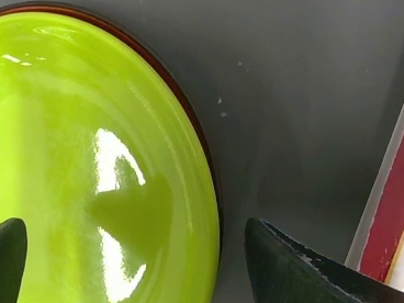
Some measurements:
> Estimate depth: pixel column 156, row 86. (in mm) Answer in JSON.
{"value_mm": 131}
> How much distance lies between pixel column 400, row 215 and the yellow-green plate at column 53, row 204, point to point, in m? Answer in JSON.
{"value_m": 0.122}
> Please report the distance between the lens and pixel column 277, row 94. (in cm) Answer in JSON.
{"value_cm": 15.6}
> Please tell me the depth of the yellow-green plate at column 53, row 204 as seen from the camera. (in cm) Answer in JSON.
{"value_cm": 16.7}
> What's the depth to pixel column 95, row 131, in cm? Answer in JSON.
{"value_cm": 15.7}
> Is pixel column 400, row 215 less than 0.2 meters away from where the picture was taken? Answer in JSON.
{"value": true}
